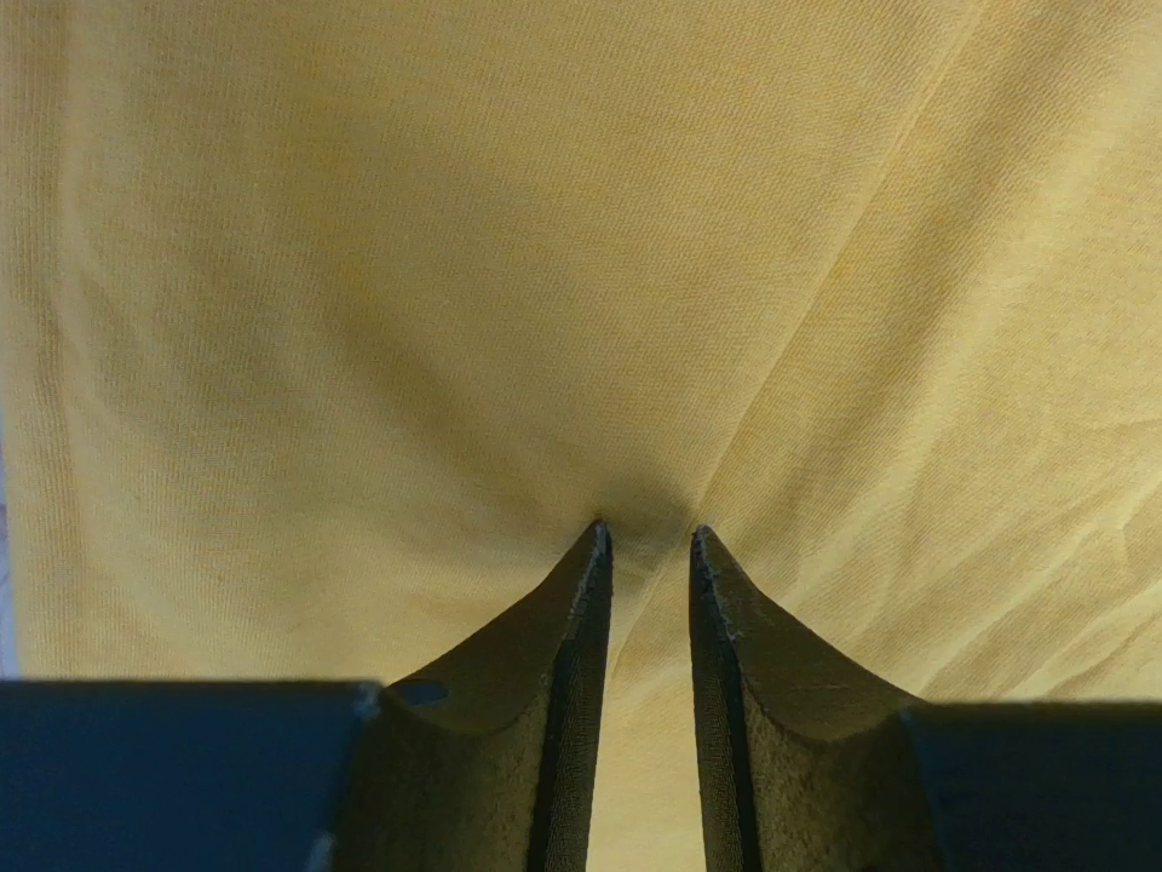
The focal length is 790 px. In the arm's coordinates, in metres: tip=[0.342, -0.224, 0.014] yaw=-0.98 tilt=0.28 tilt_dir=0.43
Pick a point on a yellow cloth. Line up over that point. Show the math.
Yellow cloth: pixel (909, 286)
Spot straight below the gripper: (649, 535)
Gap right in the image: about 0.040 m
Gap up in the image: about 0.050 m
Image right, in the arm's axes = (cos(yaw), sin(yaw)) = (cos(-0.98), sin(-0.98)) = (0.557, -0.830)
Image up, in the arm's axes = (-sin(yaw), cos(yaw)) = (0.830, 0.557)
Move = gap right * image right + gap up * image up = 0.040 * (0.557, -0.830) + 0.050 * (0.830, 0.557) = (0.064, -0.005) m
New position = tip + move = (0.342, -0.224) + (0.064, -0.005) = (0.406, -0.229) m
Distance to move = sqrt(0.064^2 + (-0.005)^2) = 0.064 m
Lined up before the move (within 0.02 m)? 0.064 >= 0.02, so no
